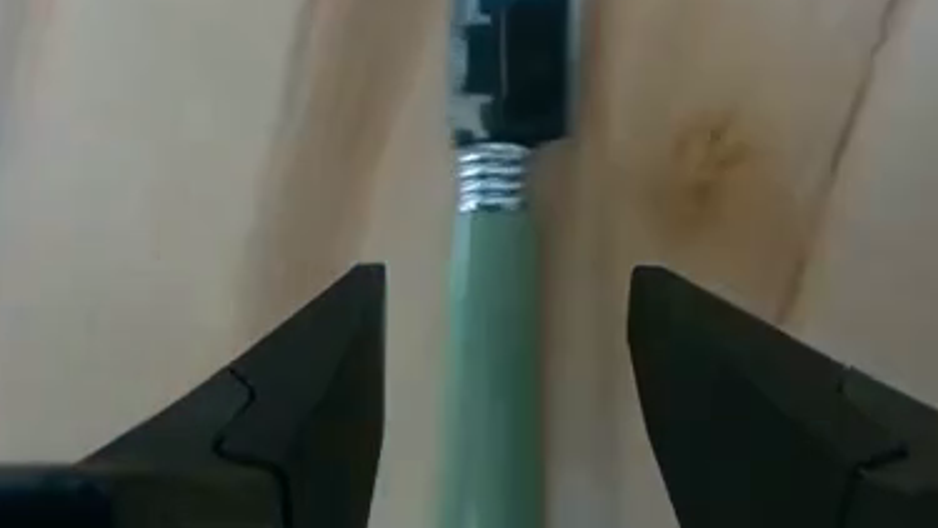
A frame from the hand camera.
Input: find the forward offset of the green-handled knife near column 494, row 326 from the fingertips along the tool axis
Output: 13 millimetres.
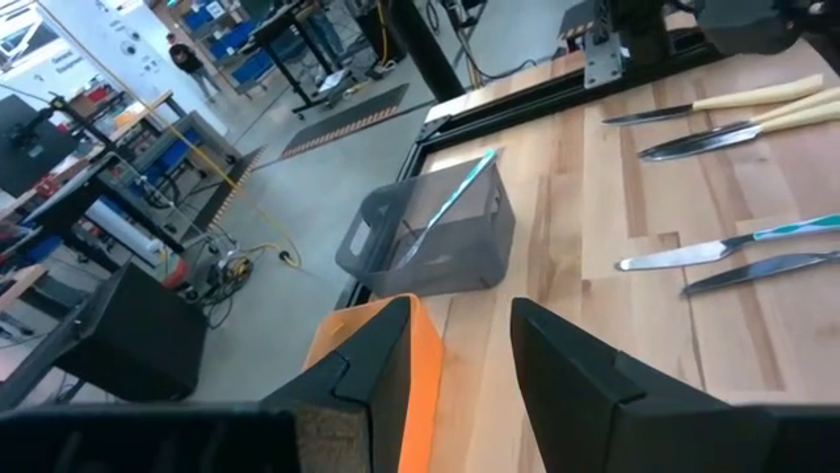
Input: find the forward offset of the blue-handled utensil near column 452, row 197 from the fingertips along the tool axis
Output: 394 millimetres.
